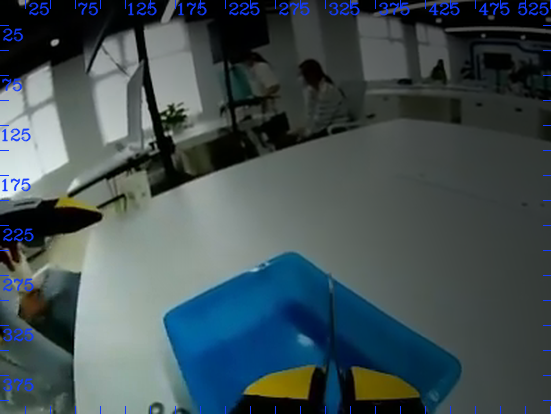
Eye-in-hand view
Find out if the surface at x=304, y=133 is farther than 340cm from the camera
No
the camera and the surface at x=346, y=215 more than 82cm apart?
No
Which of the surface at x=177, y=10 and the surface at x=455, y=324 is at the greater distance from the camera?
I'd go with the surface at x=177, y=10.
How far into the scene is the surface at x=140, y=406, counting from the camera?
About 17.6cm from the camera.
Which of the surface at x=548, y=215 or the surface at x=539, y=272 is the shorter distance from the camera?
The nearer one is the surface at x=539, y=272.
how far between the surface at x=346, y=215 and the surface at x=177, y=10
That's roughly 430.8cm.
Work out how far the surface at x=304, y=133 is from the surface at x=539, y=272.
I'd say 202.9cm.
